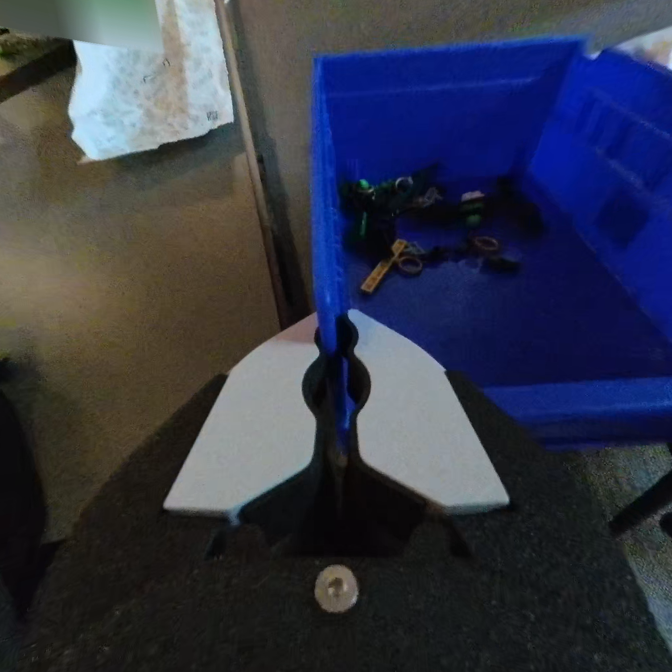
Pixel (183, 120) is at a depth of 380 mm.
From the viewpoint of this photo, pixel (619, 192) is 231 mm away.
Pixel (185, 508) lies at roughly 64 mm from the camera.
The distance from the camera to pixel (454, 138) comes out to 299 mm.
The estimated depth of pixel (187, 113) from the camera is 380 mm.
Of pixel (195, 164) and pixel (460, 78), the camera is closer to pixel (460, 78).
